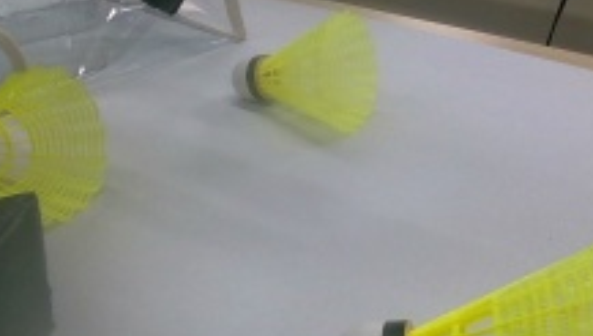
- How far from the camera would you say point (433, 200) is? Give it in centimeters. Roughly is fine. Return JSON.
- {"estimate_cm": 27}
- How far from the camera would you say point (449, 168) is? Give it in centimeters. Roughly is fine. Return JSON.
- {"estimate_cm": 29}
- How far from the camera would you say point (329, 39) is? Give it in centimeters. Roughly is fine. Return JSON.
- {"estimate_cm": 32}
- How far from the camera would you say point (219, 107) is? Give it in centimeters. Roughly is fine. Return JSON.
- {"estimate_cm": 35}
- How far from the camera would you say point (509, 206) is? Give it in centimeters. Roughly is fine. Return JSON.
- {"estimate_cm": 26}
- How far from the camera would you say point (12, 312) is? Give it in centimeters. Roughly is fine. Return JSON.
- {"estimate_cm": 7}
